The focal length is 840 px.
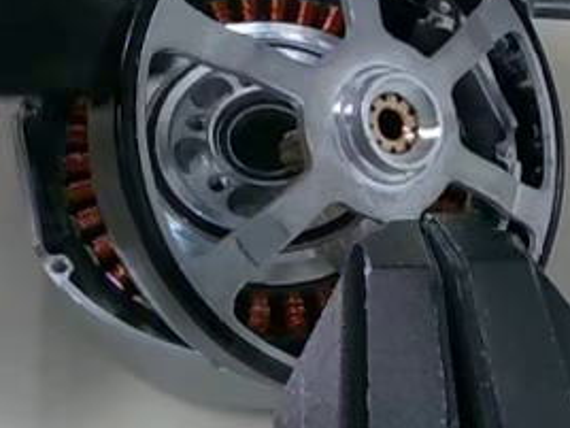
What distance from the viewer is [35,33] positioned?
0.356 feet

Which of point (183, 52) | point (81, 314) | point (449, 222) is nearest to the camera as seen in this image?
point (449, 222)

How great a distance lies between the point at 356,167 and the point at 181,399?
59mm

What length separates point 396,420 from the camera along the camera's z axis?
66 mm

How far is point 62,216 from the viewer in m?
0.14

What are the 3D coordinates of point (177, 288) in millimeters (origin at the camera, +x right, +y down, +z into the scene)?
(-16, 11, 125)

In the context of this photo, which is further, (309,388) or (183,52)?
(183,52)

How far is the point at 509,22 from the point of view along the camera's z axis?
0.13 metres

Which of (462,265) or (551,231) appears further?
(551,231)

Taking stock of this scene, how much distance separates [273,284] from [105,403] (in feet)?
0.16

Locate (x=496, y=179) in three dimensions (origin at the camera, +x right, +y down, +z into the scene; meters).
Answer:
(0.035, -0.006, 0.137)

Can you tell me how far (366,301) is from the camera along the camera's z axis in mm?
77

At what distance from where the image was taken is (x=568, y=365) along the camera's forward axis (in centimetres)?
6.9

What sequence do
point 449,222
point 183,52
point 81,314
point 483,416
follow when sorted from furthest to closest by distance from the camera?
point 81,314, point 183,52, point 449,222, point 483,416

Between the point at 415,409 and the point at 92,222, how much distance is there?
80mm

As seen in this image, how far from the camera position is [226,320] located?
12.5 centimetres

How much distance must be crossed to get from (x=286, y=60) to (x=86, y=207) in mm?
41

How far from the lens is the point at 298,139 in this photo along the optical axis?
5.01 inches

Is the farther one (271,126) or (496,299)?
(271,126)

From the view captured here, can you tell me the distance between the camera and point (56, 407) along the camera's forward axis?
15.4 cm

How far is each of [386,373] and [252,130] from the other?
0.06 m

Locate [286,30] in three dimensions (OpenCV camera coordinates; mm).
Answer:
(0, -29, 130)
